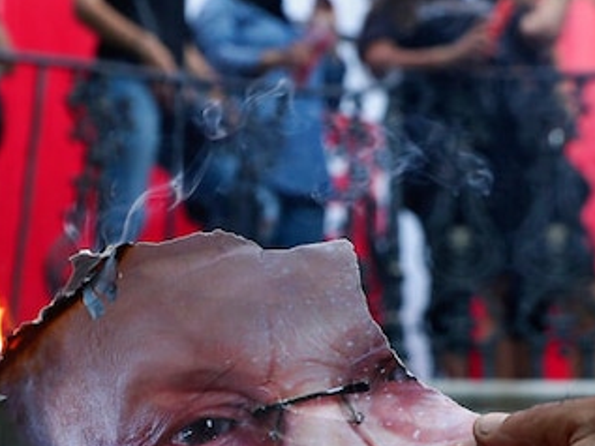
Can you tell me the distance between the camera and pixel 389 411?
65.9 inches

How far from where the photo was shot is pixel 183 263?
1643mm

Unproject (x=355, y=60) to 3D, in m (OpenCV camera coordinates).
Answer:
(0.22, -0.62, 7.13)

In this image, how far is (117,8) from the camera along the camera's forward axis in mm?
6471

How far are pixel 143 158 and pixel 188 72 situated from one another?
0.45 metres

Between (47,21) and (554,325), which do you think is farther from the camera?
(47,21)

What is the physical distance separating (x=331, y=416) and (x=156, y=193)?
2.08 feet

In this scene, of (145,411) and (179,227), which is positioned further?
(179,227)

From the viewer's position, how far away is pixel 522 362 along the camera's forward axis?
6406 millimetres

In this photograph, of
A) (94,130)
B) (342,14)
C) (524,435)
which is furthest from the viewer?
(342,14)

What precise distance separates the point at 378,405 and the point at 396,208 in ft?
15.2

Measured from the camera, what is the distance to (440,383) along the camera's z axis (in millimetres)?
5786

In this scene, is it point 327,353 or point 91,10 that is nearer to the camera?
point 327,353

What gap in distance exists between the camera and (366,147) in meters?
6.33

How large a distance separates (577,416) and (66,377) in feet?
1.50

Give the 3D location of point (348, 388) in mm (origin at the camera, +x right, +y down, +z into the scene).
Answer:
(47, 153, 1685)

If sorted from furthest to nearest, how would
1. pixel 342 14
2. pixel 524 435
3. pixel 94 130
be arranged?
1. pixel 342 14
2. pixel 94 130
3. pixel 524 435

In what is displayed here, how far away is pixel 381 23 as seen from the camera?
6924 millimetres

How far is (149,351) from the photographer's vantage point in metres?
1.64

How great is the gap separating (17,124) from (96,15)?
139 cm

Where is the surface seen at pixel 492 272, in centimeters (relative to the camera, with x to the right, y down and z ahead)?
(66, 17, 629)

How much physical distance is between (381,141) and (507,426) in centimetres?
473

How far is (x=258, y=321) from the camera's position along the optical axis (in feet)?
5.44
